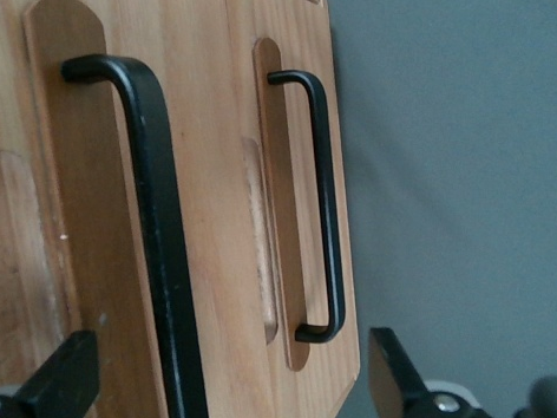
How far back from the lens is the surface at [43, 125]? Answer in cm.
13.4 cm

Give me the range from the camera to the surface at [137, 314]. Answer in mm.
164 mm

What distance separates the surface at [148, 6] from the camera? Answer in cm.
17.9 cm

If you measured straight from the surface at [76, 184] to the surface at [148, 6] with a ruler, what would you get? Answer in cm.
8.4 cm

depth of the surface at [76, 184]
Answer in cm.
14.3 cm

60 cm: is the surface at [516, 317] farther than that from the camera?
no

